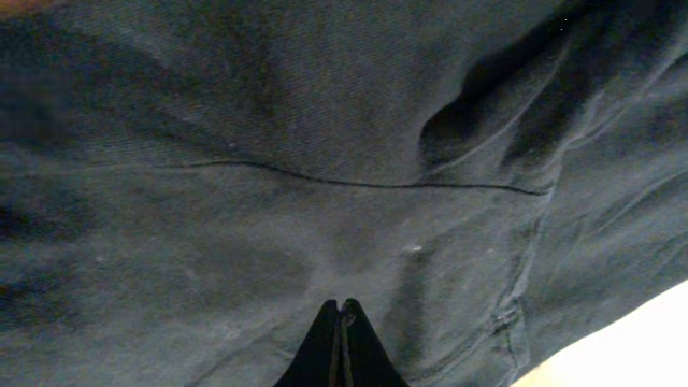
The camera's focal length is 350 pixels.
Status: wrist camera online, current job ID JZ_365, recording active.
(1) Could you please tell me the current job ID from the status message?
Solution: The current job ID is JZ_365.
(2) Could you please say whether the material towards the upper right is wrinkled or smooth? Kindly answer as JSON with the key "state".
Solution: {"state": "wrinkled"}
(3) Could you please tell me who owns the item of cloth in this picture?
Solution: I'm sorry, but the photo doesn't show who owns it.
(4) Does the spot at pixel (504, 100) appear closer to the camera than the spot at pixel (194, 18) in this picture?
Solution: No.
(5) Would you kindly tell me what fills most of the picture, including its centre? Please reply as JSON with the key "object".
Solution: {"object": "dark grey fabric with seams"}
